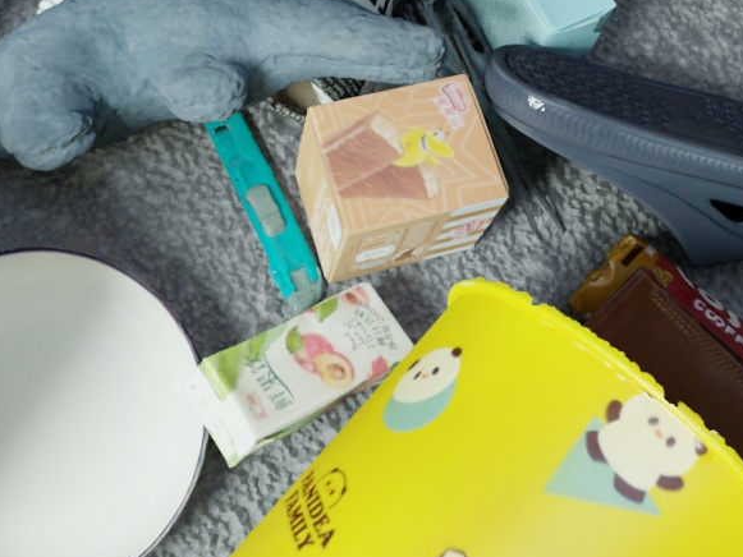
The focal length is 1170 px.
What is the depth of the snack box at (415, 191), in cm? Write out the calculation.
Endpoints: (301, 200), (496, 152)
Physical size ≈ 11.5 cm
Size in the image = sqrt((496 - 301)^2 + (200 - 152)^2) = 201 px
Distance = focal length * physical size / size in the image = 1170 * 11.5 / 201 = 66.9 cm
